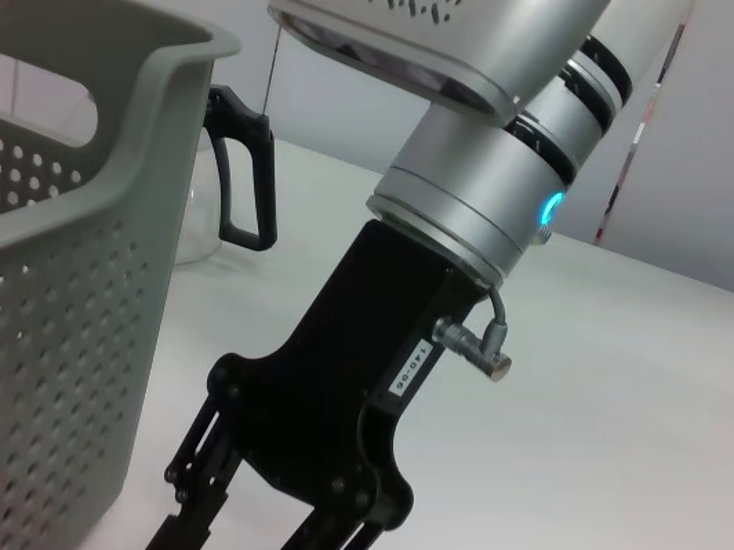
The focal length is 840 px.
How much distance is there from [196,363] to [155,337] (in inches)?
6.08

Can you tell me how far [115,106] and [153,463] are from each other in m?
0.159

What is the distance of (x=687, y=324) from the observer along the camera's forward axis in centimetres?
71.7

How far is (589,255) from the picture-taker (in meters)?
0.822

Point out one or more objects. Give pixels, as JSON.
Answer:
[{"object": "black handle", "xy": [243, 175]}]

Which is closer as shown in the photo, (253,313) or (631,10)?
(631,10)

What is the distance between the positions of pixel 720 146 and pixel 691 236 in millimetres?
95

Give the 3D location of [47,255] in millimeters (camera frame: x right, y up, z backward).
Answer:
(-84, 5, -220)

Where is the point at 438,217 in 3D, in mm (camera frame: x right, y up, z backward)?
(22, 18, -266)

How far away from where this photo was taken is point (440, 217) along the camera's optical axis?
0.872ft

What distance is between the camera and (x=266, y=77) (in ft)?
3.052

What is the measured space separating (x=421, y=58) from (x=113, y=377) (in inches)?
5.80

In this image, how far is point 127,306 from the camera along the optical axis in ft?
0.913

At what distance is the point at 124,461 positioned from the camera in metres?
0.327

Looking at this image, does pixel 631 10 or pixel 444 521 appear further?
pixel 444 521

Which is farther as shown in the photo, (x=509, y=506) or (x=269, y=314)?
(x=269, y=314)

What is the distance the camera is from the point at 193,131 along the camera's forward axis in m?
0.280

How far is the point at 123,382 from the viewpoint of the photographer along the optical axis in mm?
296
